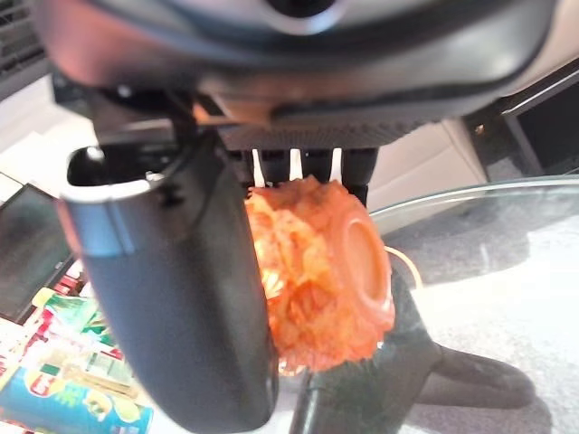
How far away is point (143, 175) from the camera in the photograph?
0.05m

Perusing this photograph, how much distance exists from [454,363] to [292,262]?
15.0 centimetres

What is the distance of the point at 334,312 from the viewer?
3.94 inches

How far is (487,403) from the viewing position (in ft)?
0.48

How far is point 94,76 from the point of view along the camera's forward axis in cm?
4.6

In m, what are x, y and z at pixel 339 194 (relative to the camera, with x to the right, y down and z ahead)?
(0.022, -0.013, 0.115)

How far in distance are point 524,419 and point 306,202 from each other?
154 mm

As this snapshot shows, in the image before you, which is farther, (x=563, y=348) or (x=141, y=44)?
(x=563, y=348)

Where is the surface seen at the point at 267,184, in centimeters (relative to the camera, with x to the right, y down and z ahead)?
(-0.9, -1.8, 12.4)

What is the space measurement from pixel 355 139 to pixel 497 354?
0.16 m

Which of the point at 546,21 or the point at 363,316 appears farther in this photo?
the point at 363,316

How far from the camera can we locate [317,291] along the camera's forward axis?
100 millimetres

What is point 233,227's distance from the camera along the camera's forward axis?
6.1 cm

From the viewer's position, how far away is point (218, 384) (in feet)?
0.23

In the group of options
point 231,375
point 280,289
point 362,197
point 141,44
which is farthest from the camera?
point 362,197

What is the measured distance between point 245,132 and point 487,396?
0.621 feet

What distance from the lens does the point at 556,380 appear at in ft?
0.43

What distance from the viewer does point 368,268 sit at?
0.11 metres

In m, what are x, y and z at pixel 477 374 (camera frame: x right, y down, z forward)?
(0.113, 0.089, 0.161)

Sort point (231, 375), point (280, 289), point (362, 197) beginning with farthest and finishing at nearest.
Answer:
point (362, 197) → point (280, 289) → point (231, 375)

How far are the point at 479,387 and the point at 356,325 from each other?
11.3 cm

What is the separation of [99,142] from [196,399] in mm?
64

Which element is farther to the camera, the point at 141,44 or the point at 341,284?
the point at 341,284
